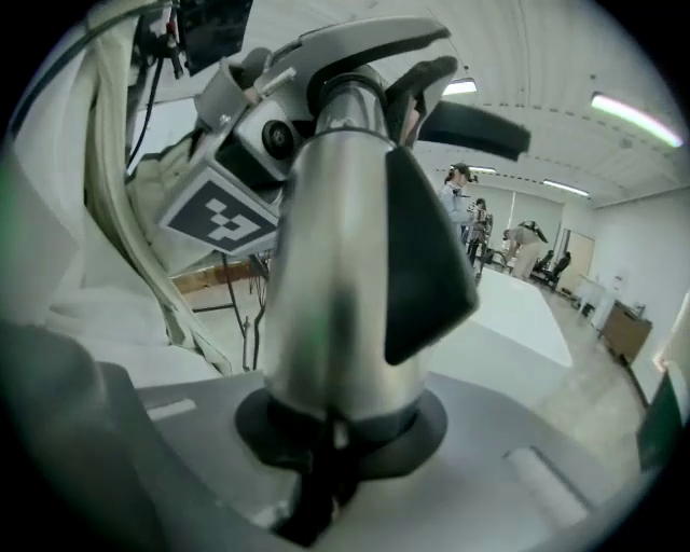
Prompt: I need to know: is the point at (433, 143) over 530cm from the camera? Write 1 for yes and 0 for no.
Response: 0

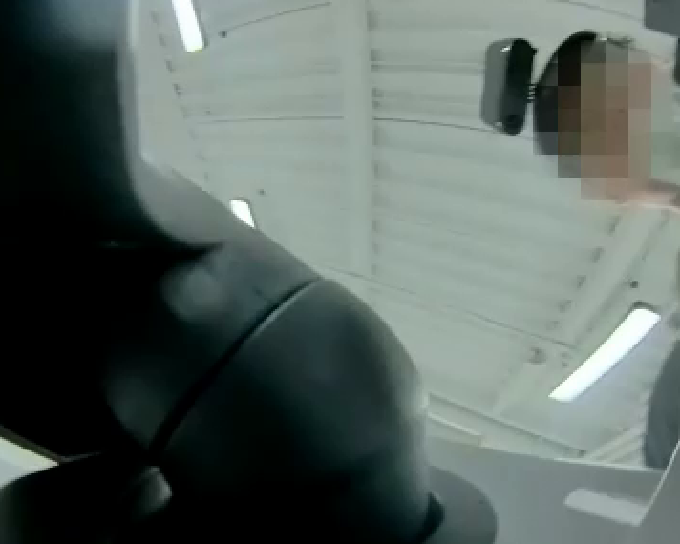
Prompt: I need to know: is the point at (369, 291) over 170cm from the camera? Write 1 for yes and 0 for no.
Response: 1

